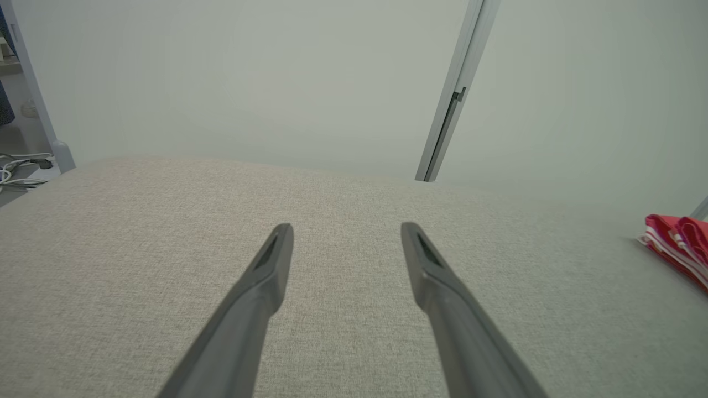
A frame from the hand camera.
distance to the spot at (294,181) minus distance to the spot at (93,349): 23 cm.
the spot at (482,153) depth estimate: 73 cm.
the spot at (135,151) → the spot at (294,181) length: 52 cm.
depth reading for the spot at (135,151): 65 cm.
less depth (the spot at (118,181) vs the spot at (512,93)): The spot at (118,181).
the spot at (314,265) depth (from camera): 25 cm.
